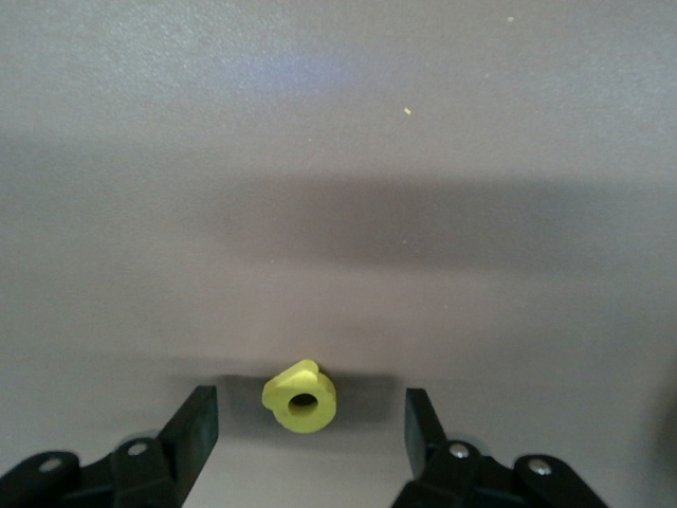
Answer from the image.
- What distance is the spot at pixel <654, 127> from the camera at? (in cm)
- 13.2 cm.
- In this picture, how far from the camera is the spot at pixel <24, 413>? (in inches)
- 6.5 in.
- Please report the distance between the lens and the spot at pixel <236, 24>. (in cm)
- 12.5 cm.
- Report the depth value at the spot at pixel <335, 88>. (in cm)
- 13.0 cm.
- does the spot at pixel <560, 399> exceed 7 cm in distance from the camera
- Yes.
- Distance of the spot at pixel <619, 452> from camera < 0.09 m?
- No.
